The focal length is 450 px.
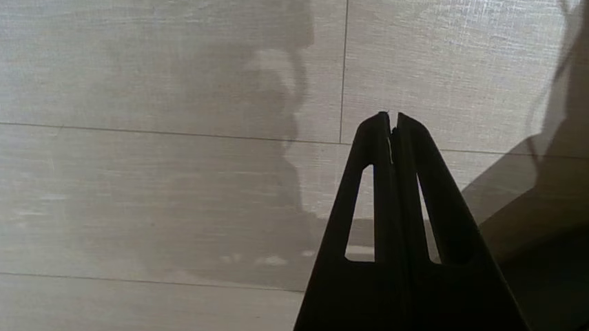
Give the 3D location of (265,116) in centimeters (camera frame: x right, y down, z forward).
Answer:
(-2.7, -5.0, 45.4)

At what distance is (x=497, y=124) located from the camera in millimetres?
424

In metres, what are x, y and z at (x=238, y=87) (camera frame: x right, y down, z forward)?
(-0.053, -0.078, 0.445)

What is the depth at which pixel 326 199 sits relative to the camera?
48.7 centimetres

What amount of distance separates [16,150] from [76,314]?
0.225 m

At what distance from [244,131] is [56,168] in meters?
0.215

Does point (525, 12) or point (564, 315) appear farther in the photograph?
point (525, 12)

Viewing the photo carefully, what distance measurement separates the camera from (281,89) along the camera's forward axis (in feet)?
1.441

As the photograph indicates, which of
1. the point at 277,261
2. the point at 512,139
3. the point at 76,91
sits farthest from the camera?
the point at 277,261

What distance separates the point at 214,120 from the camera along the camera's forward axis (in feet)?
1.520

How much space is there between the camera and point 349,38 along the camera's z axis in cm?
40.8

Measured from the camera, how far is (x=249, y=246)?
527 mm

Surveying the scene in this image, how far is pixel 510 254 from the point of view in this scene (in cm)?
48.7

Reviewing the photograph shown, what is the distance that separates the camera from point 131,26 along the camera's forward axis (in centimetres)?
43.3

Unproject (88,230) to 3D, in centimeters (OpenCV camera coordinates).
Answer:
(-23.3, 7.3, 54.7)

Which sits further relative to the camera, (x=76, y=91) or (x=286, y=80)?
(x=76, y=91)

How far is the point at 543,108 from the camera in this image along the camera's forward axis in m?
0.410

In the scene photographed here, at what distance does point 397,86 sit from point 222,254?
28.1 cm

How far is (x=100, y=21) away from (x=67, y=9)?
0.031 meters

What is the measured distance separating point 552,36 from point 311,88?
231 mm

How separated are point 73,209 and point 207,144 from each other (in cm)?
18.2

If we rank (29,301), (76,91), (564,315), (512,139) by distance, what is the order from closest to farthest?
(564,315), (512,139), (76,91), (29,301)

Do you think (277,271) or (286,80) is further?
(277,271)
